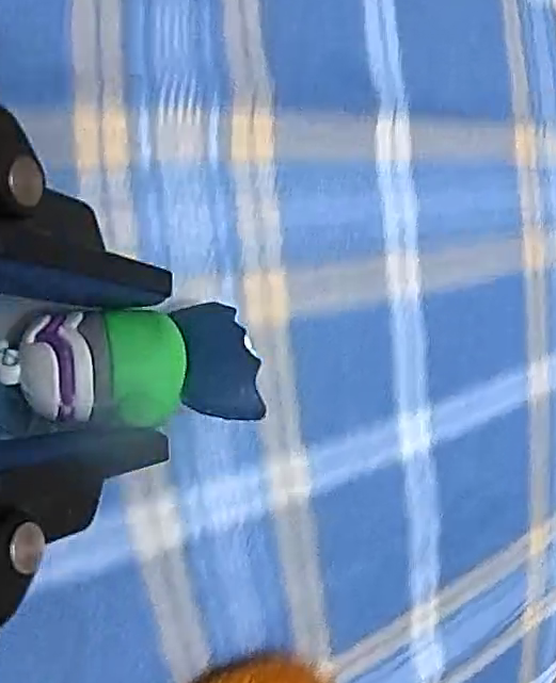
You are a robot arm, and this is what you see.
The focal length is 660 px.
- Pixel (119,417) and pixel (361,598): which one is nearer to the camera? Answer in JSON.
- {"result": "pixel (119,417)"}
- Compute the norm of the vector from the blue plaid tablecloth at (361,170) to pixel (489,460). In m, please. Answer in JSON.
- {"result_m": 0.111}
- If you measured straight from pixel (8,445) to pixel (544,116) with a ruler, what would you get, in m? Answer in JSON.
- {"result_m": 0.216}
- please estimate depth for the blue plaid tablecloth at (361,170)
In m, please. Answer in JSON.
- {"result_m": 0.172}
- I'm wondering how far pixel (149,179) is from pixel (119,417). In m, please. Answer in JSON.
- {"result_m": 0.056}
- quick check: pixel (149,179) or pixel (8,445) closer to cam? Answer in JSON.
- {"result": "pixel (8,445)"}
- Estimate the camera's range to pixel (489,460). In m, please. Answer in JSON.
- {"result_m": 0.216}
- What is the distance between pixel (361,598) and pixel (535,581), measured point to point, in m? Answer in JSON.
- {"result_m": 0.103}
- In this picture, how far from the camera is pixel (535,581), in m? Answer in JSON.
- {"result_m": 0.245}
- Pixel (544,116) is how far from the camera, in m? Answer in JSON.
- {"result_m": 0.221}
